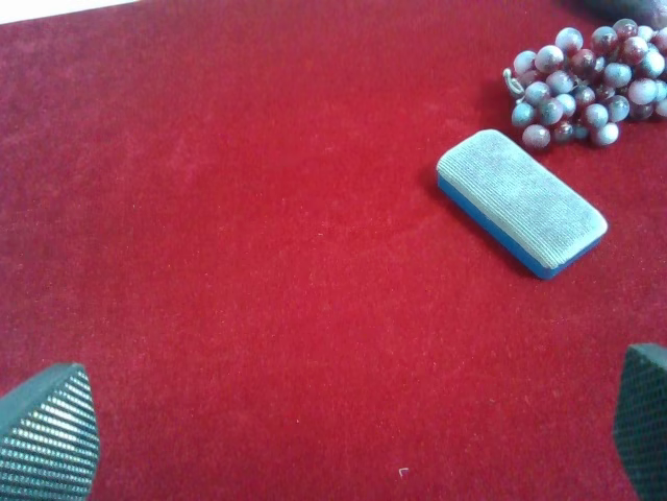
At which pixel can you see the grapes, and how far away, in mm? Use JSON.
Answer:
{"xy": [585, 84], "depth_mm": 458}

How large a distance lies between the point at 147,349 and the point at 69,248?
0.104 m

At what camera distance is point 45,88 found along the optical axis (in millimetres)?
543

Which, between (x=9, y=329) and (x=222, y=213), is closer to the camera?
(x=9, y=329)

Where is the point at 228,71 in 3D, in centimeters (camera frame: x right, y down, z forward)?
(-9.2, -15.3, 54.4)

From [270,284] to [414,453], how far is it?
0.468ft

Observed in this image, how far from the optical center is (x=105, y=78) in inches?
21.50

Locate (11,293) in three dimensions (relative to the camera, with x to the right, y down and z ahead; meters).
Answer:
(-0.217, 0.028, 0.430)

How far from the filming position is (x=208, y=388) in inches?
15.17

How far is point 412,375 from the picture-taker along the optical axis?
384mm

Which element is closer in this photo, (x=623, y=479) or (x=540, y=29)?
(x=623, y=479)

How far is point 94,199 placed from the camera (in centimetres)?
47.2

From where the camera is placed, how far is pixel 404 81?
0.527 metres

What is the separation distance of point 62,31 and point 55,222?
0.223m

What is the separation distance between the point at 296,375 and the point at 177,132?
232 millimetres

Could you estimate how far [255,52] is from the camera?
1.825ft

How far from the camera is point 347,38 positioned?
22.09 inches

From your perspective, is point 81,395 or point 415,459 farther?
point 415,459
